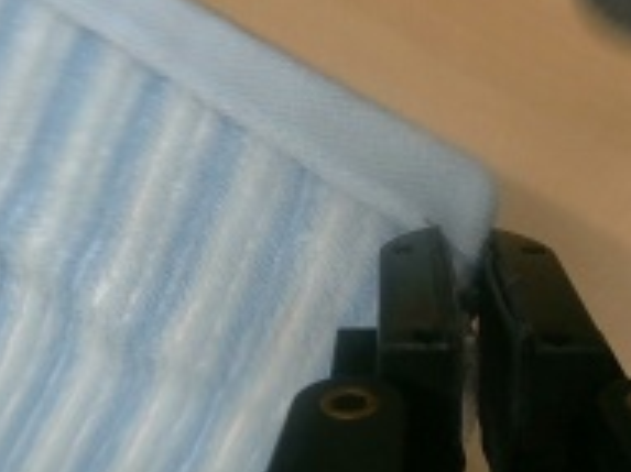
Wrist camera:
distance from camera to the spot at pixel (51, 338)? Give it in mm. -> About 211 mm
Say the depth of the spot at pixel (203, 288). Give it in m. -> About 0.198 m
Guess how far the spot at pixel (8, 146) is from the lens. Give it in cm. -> About 21.4 cm
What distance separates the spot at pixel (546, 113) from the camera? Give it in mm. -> About 231 mm
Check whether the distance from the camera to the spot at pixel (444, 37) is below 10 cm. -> No
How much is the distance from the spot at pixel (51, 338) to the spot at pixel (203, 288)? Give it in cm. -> About 4.9 cm
